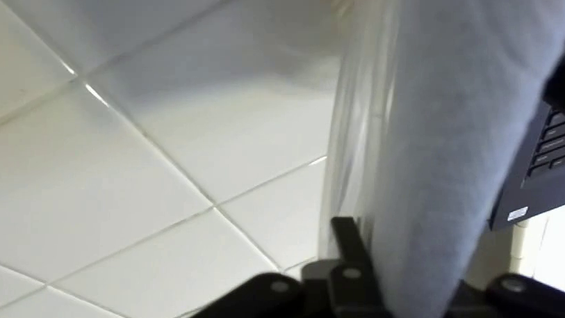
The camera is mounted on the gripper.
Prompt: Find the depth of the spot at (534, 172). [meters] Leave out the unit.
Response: 0.448

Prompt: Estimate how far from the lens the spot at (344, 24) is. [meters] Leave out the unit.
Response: 0.284

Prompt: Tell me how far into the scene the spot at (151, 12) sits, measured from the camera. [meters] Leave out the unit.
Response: 0.242

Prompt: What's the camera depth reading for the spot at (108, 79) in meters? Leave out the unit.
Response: 0.263

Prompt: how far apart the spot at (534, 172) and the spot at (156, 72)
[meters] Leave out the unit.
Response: 0.341

